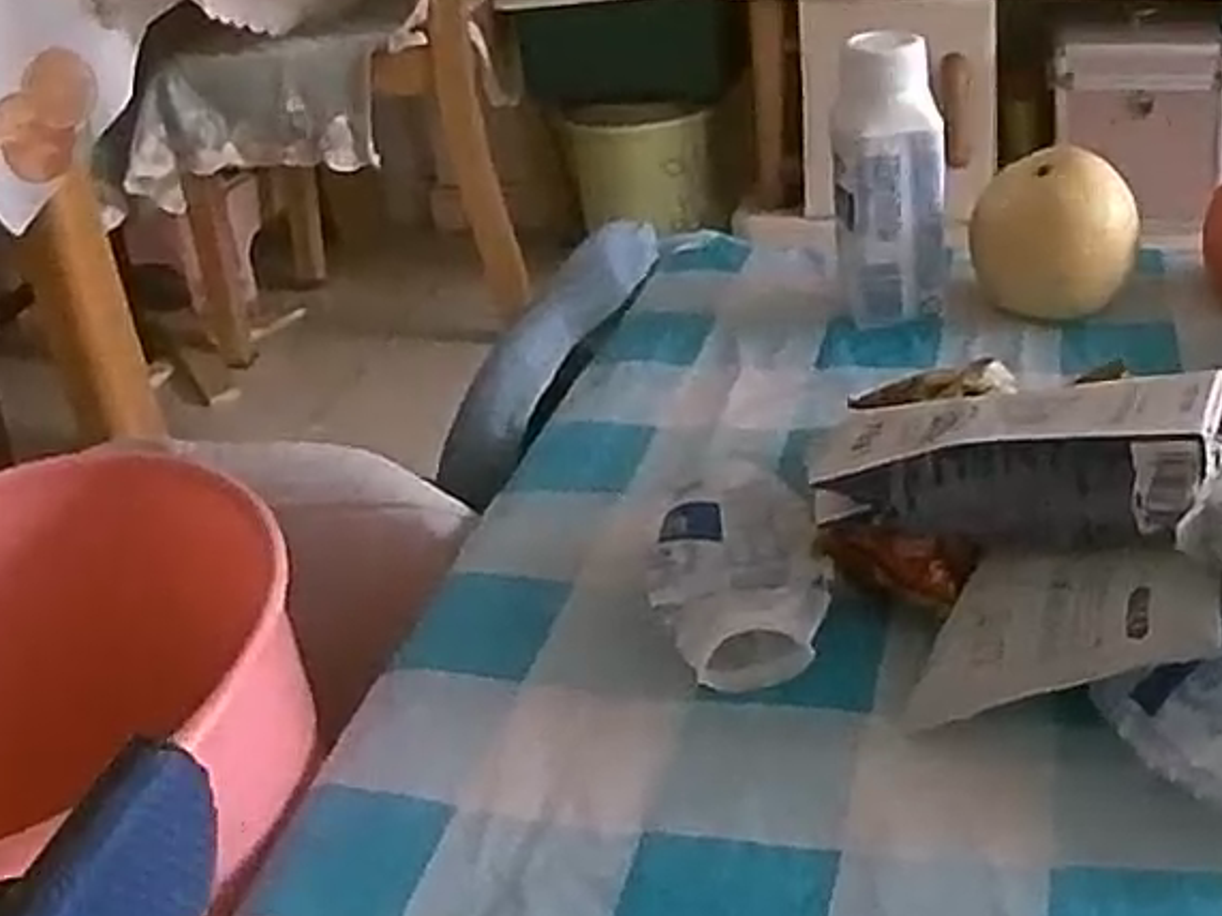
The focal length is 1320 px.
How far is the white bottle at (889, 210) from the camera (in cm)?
62.2
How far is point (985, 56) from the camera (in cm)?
153.6
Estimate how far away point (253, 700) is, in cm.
34.4
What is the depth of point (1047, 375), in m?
0.57
